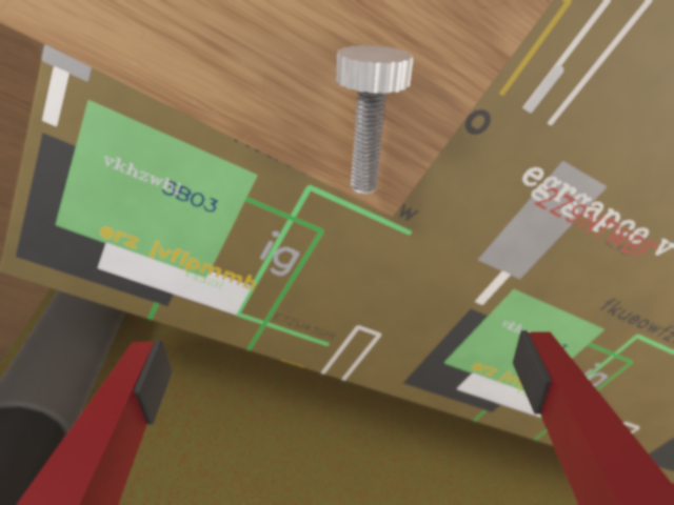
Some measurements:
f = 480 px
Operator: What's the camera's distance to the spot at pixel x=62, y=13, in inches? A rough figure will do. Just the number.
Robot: 12
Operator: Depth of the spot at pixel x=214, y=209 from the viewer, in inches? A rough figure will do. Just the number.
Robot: 15
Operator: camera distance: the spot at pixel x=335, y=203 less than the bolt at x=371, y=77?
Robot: Nope
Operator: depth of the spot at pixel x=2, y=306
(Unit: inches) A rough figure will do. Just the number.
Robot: 57
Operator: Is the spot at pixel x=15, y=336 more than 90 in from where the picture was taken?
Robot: Nope
